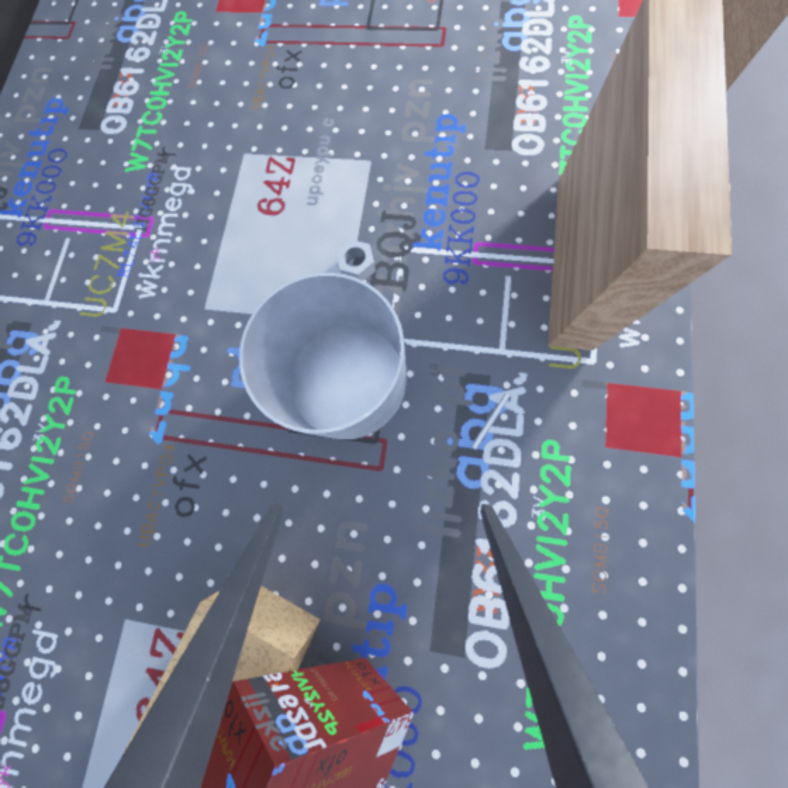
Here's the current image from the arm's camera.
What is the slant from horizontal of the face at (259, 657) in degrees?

0 degrees

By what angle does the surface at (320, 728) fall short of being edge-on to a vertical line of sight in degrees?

0 degrees

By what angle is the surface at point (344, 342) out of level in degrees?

0 degrees

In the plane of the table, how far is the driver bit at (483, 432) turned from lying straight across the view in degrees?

56 degrees

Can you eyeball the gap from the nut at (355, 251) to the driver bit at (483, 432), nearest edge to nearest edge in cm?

14 cm

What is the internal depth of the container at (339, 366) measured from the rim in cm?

7 cm

